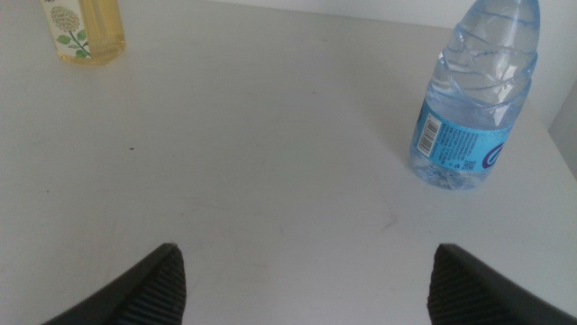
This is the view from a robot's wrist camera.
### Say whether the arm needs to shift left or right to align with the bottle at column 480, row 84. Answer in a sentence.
Horizontally, the bottle at column 480, row 84 is offset from the gripper to the right.

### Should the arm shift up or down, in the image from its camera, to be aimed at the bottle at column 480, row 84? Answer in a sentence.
In the wrist camera image, pointing straight at the bottle at column 480, row 84 requires the gripper to move up.

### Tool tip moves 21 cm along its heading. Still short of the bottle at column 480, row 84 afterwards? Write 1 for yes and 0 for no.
0

